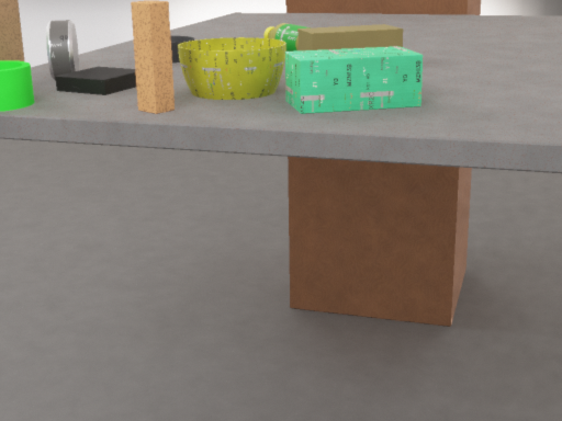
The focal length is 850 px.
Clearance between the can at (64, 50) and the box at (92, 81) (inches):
0.7
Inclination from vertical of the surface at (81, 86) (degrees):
0
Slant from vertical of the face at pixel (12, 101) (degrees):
0
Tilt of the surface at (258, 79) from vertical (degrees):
16
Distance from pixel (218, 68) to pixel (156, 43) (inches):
3.9
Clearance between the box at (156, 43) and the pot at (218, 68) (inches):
2.3
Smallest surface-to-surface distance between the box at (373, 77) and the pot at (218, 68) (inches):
1.2
